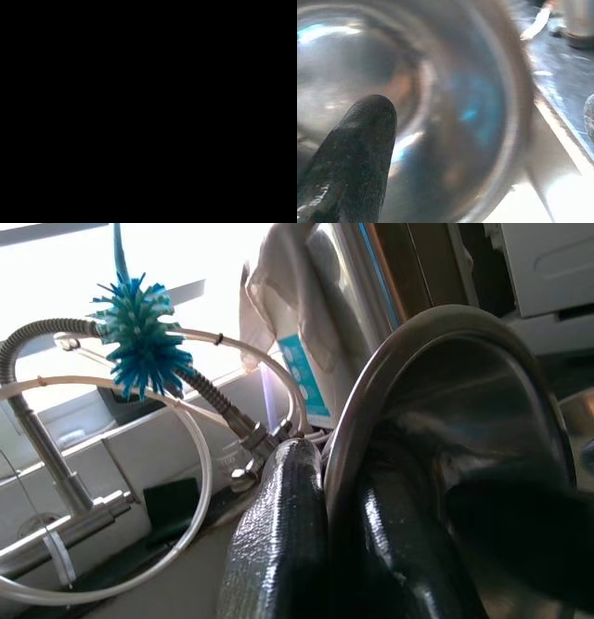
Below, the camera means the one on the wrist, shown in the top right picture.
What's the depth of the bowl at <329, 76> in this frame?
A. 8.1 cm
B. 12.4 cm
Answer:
B
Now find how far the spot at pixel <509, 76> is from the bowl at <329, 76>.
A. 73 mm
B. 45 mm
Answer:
A
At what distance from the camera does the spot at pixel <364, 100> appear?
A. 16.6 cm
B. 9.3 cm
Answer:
B
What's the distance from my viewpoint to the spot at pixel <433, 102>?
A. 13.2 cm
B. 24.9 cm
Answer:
A
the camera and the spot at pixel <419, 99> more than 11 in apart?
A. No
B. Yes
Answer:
A
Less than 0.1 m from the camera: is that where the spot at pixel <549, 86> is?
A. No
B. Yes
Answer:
A
